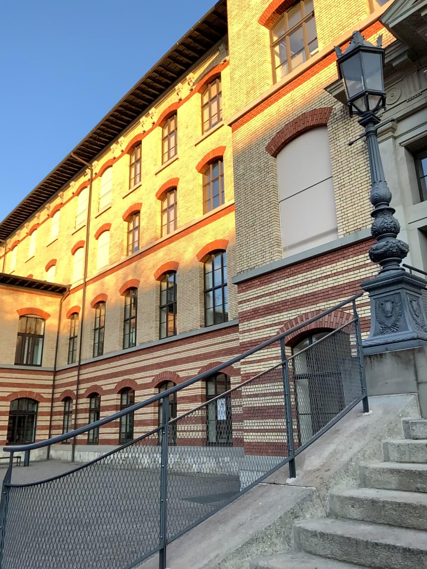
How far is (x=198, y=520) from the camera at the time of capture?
2934 millimetres

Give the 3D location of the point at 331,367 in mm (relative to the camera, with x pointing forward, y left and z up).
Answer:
(3740, -937, -697)

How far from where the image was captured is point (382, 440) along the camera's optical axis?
3.53m

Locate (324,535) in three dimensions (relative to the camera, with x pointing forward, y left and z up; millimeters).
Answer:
(2617, -619, -1421)

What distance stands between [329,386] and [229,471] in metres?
1.12

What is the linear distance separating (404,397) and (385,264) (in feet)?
4.66

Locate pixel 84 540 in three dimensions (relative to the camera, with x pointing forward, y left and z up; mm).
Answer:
(2609, 705, -1441)

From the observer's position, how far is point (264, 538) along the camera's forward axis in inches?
108

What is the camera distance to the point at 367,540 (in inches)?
97.4

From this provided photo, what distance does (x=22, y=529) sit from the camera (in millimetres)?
2680

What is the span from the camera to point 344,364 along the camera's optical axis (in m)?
3.91

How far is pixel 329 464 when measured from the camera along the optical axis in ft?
10.7

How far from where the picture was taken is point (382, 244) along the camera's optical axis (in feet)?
16.1

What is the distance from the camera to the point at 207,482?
289cm
